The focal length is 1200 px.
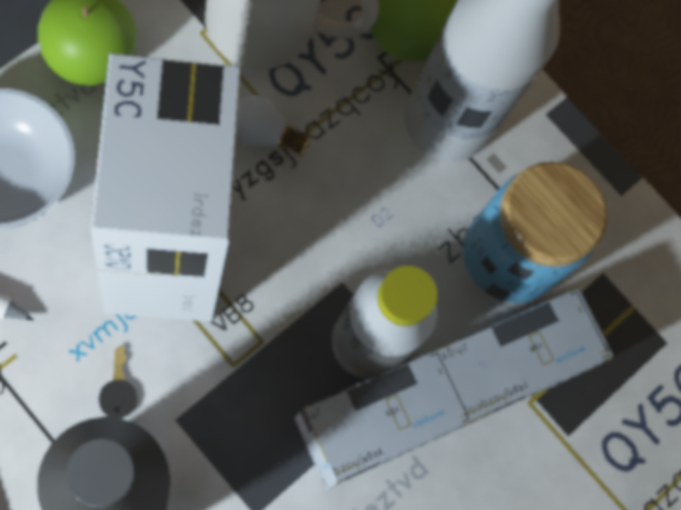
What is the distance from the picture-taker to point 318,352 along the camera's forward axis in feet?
2.427

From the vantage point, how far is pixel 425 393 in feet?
2.303

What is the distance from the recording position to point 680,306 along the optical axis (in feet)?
2.574

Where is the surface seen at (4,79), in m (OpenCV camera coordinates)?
(-0.213, -0.112, 0.758)

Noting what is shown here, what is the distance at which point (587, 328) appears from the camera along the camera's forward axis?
0.728 m

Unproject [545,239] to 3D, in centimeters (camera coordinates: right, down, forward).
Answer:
(11.6, -0.9, 68.1)

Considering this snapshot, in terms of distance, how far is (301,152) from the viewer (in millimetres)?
754

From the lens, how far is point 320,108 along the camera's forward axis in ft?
2.577

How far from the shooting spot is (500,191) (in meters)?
0.705

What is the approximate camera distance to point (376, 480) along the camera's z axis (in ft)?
2.373

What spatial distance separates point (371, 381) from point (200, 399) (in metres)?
0.105

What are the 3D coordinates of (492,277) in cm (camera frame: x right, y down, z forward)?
(9.3, 1.4, 73.5)

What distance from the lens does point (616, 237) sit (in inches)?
31.15
